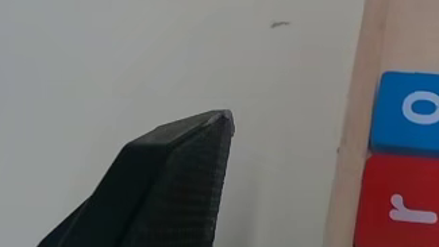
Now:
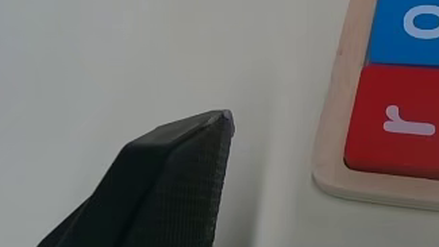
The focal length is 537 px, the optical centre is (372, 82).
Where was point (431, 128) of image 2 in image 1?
[433, 217]
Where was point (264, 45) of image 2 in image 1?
[269, 133]
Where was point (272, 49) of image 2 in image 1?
[277, 137]
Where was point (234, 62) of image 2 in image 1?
[241, 150]
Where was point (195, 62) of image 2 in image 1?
hidden
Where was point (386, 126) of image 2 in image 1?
[392, 214]
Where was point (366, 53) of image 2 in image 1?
[368, 143]
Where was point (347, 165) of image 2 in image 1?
out of view
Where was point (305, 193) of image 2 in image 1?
out of view
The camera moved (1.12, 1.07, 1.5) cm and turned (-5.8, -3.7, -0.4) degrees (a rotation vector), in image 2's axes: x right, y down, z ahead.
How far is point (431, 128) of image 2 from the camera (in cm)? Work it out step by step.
In image 1: (433, 217)
Lens distortion: small
With the camera's turn undone = (433, 217) rotated by (5.8, 3.7, 0.4) degrees = (466, 162)
Parallax in x = 466 - 431 = 35 px
Pixels from centre = 466 - 372 = 94 px
Depth = (focal length * move right - pixels from centre * move ahead) / parallax = (537 * 1.12 - 94 * 1.5) / 35 = (601.44 - 141) / 35 = 460.44 / 35 = 13.2 cm
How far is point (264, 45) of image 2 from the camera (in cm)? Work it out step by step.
In image 1: (269, 133)
Lens distortion: small
With the camera's turn undone = (269, 133) rotated by (5.8, 3.7, 0.4) degrees = (305, 78)
Parallax in x = 305 - 264 = 41 px
Pixels from centre = 305 - 372 = -67 px
Depth = (focal length * move right - pixels from centre * move ahead) / parallax = (537 * 1.12 - (-67) * 1.5) / 41 = (601.44 - (-100.5)) / 41 = 701.94 / 41 = 17.1 cm
